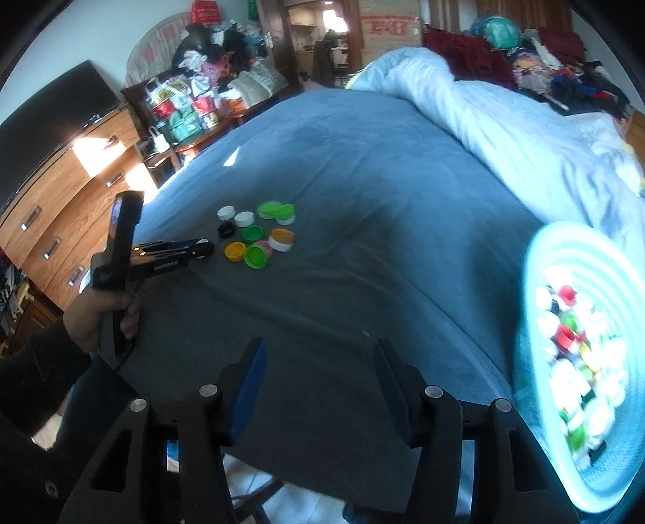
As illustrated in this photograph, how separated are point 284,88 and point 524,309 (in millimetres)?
2346

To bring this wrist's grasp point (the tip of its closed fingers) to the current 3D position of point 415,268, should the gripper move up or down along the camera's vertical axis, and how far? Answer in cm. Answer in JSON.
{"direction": "up", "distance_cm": 5.0}

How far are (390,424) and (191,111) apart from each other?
1664mm

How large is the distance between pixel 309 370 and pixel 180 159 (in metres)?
1.41

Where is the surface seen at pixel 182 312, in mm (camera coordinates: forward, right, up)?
(291, -179, -46)

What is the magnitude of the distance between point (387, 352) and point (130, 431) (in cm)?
10.2

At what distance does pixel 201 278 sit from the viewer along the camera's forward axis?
0.32m

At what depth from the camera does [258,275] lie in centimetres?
31.3

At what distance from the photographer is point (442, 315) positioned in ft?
0.83

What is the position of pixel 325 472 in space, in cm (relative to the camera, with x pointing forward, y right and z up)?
(17.2, 0.8, -17.4)

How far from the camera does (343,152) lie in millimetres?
515

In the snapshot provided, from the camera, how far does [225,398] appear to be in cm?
7.1

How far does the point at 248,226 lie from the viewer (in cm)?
37.7

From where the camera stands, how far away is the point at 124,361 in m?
0.25

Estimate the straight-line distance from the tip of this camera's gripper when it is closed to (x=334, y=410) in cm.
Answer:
11.8

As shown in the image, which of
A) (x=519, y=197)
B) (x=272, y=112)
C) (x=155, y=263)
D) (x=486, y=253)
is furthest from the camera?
(x=272, y=112)

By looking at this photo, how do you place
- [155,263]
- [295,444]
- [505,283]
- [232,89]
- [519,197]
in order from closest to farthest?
[295,444], [155,263], [505,283], [519,197], [232,89]

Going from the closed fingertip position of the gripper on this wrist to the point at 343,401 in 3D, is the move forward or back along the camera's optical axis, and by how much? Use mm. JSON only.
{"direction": "forward", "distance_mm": 83}

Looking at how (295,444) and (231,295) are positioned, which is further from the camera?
(231,295)

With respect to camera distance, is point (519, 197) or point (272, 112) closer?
point (519, 197)

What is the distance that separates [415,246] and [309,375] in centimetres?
21.7

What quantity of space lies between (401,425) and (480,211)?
42.8 cm

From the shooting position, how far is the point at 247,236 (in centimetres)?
35.4

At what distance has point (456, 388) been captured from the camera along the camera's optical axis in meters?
0.20

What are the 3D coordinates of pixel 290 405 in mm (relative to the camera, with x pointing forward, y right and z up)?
(215, -25, -122)

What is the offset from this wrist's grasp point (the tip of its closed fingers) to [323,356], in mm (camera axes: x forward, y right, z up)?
(112, 5, -41)
